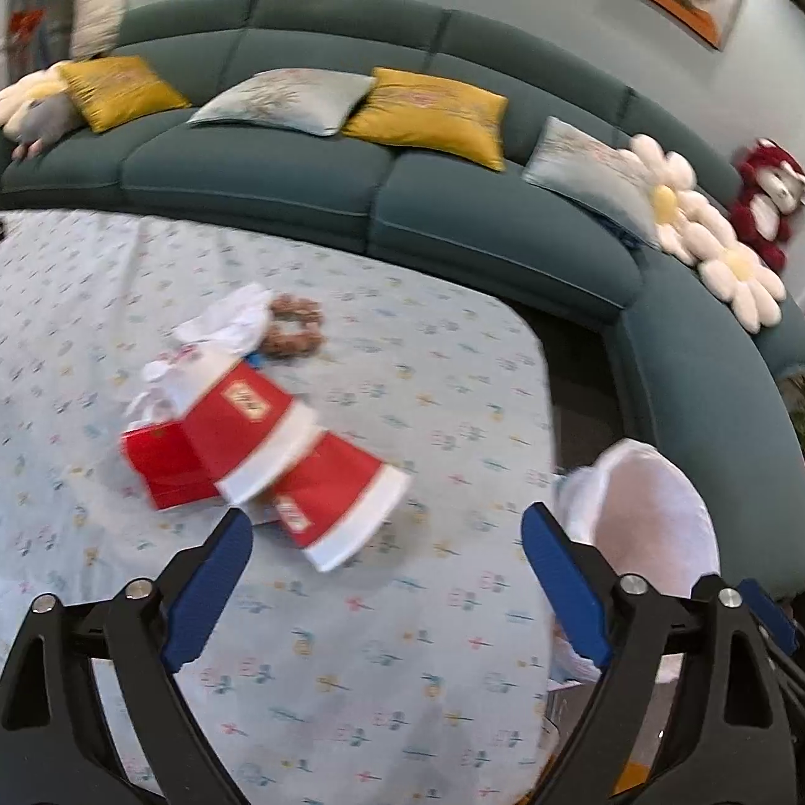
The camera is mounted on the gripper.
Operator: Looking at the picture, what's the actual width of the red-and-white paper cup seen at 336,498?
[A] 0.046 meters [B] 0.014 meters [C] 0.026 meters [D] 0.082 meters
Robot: D
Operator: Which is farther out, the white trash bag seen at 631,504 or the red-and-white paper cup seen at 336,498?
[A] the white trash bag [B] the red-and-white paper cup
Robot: A
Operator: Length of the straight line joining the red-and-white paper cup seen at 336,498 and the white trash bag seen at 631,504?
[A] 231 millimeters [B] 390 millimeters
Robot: B
